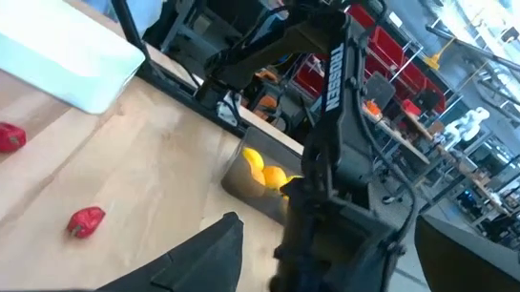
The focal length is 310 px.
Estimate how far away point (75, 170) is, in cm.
39.0
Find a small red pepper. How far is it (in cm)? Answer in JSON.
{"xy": [85, 219], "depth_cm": 32.8}
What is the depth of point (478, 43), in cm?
481.7
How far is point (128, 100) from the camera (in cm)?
56.3
